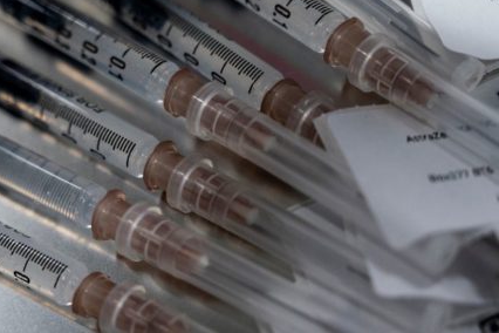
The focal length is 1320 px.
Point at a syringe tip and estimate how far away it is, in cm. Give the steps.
Location: (378, 65)
Edges: (332, 35), (432, 99)
Apparent span = √((432 - 332)² + (99 - 35)²) = 119 px
True span ≈ 2.0 cm
Distance = focal length × true span / apparent span = 1320 × 2.0 / 119 = 22.2 cm
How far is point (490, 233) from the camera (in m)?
0.200
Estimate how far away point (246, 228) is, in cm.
21.0
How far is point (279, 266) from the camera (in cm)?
20.7
